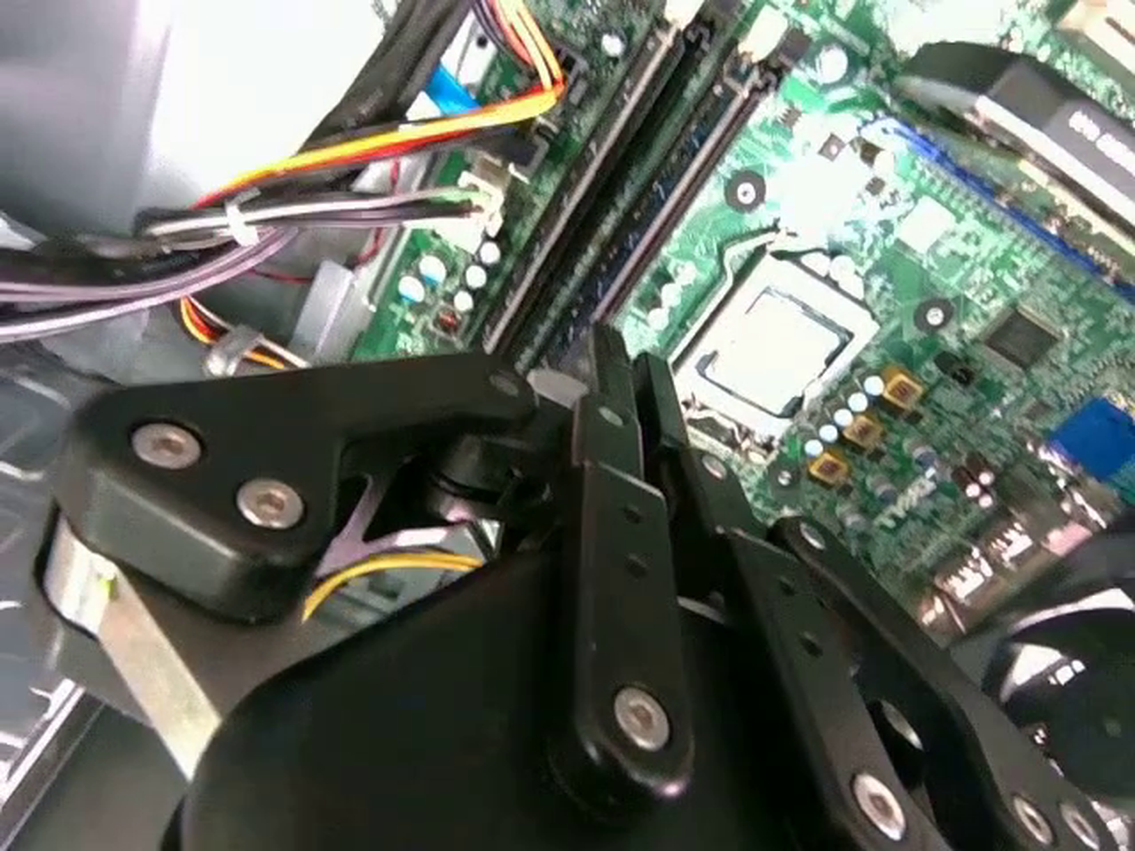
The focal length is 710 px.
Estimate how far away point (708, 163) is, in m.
0.19
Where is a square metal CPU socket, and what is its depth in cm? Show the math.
Pixel: (767, 353)
Edges: (704, 418), (828, 285)
Apparent size = sqrt((828 - 704)^2 + (418 - 285)^2) = 182 px
Physical size ≈ 5.9 cm
Distance from the camera = focal length * physical size / apparent size = 710 * 5.9 / 182 = 23.0 cm
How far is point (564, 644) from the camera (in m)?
0.07
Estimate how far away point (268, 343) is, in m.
0.22
